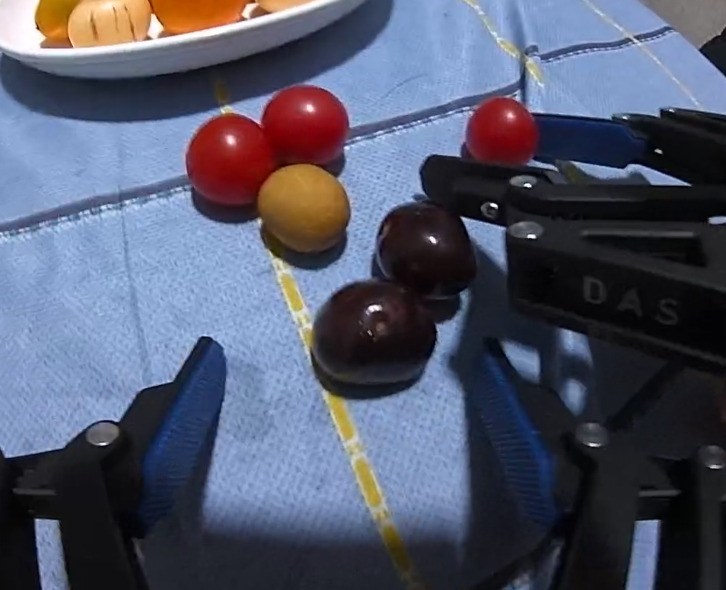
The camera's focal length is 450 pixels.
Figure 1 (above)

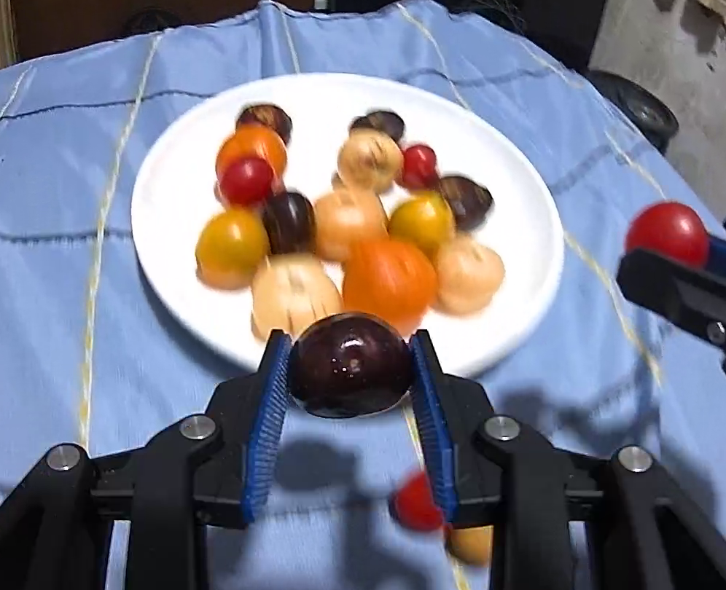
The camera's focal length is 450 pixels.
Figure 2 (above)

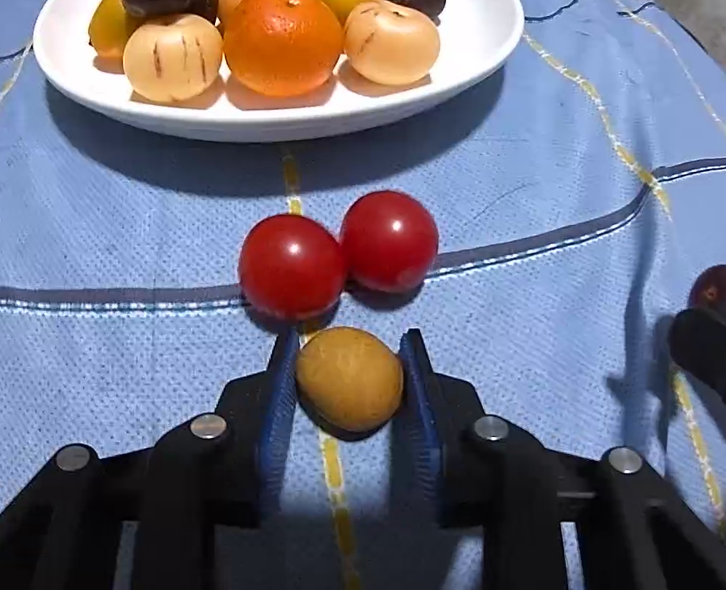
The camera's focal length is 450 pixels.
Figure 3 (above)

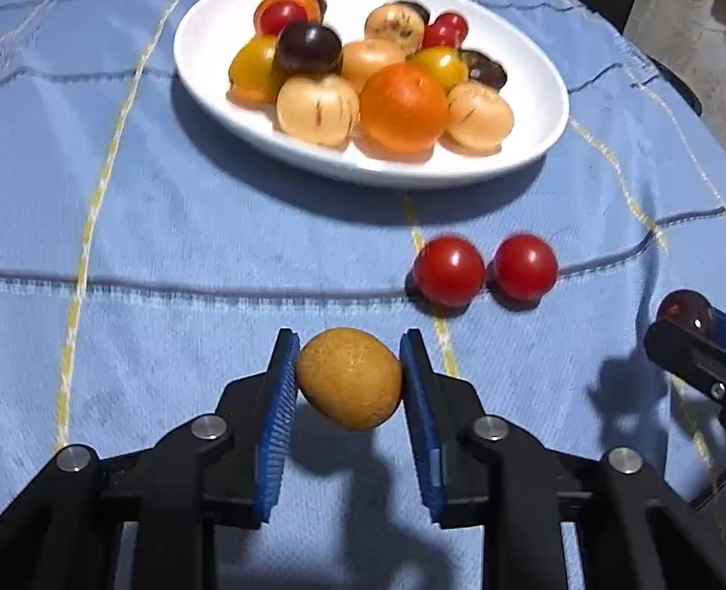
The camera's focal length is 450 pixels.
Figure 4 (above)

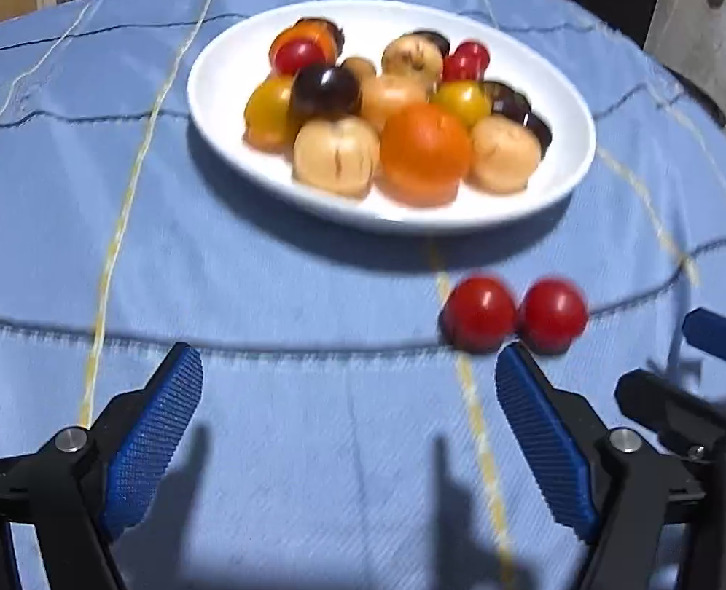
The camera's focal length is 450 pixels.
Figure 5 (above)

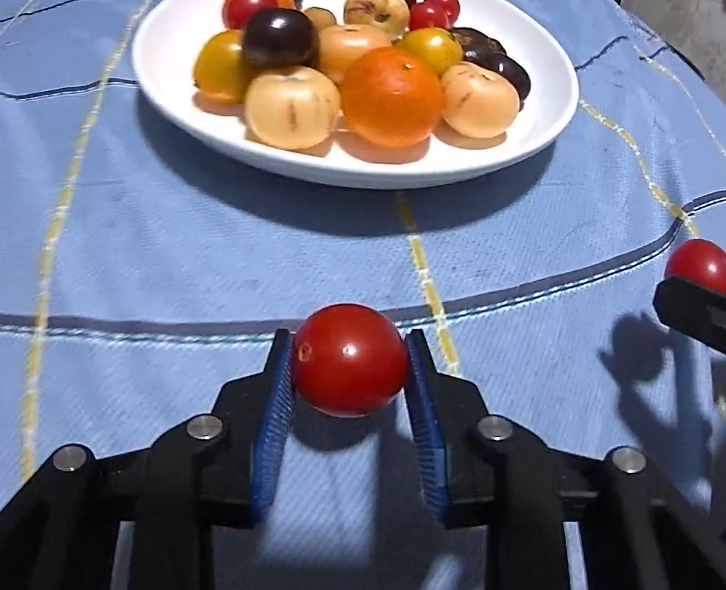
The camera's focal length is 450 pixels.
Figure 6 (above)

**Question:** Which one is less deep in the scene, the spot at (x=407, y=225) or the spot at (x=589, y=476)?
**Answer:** The spot at (x=589, y=476).

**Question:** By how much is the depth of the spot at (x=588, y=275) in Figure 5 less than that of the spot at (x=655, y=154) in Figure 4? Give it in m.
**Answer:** 0.073 meters.

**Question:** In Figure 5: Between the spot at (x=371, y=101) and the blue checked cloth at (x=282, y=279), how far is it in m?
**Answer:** 0.112 meters.

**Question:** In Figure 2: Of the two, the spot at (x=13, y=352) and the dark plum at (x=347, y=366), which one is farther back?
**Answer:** The spot at (x=13, y=352).

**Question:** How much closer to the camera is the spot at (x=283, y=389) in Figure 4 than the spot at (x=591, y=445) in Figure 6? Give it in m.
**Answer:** 0.054 meters.

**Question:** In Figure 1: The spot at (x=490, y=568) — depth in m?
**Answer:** 0.106 meters.

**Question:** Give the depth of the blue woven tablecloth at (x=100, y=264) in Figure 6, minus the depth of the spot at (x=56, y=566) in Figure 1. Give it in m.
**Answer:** 0.071 meters.

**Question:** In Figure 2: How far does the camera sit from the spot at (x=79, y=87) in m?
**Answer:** 0.335 meters.

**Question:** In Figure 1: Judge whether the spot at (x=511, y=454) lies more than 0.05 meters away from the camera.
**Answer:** Yes.

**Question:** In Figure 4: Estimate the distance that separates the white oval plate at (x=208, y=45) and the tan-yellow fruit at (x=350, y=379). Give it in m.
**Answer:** 0.241 meters.

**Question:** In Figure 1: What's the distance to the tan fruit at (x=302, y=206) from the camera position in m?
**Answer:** 0.126 meters.

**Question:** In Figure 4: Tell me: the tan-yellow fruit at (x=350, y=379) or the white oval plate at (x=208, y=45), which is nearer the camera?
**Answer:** The tan-yellow fruit.

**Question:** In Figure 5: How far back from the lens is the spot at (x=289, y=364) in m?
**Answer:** 0.178 meters.

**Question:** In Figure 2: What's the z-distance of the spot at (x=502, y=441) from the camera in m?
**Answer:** 0.077 meters.

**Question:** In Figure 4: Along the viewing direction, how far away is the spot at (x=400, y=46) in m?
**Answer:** 0.267 meters.

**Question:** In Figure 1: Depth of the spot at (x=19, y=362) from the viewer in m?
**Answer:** 0.114 meters.

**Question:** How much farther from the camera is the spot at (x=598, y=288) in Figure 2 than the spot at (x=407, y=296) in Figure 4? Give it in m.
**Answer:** 0.070 meters.

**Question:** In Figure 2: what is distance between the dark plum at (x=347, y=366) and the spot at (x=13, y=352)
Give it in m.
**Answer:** 0.208 meters.

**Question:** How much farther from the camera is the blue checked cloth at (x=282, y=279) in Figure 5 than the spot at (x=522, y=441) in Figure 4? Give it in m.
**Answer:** 0.125 meters.

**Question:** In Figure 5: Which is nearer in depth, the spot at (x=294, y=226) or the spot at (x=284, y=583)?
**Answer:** The spot at (x=284, y=583).

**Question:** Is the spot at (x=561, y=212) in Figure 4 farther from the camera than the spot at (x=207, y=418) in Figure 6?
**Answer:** Yes.

